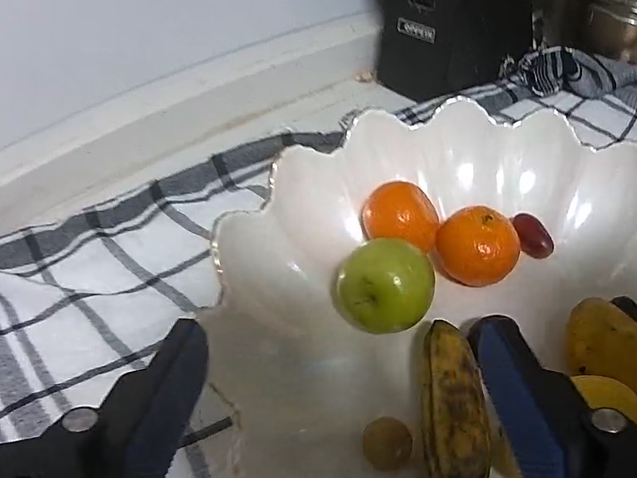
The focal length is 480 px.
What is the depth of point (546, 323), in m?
0.244
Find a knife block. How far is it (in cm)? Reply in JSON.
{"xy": [454, 45], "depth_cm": 38.6}
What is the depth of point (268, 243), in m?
0.242
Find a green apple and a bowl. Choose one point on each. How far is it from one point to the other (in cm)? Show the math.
Green apple: pixel (385, 283), depth: about 22.2 cm
Bowl: pixel (299, 377), depth: about 21.4 cm
Difference in the image plane: about 6.0 cm
Depth difference = 22.2 - 21.4 = 0.8 cm
Distance = sqrt(difference in the image plane^2 + depth difference^2) = sqrt(6.0^2 + 0.8^2) = 6.1 cm
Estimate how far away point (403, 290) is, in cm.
22.3
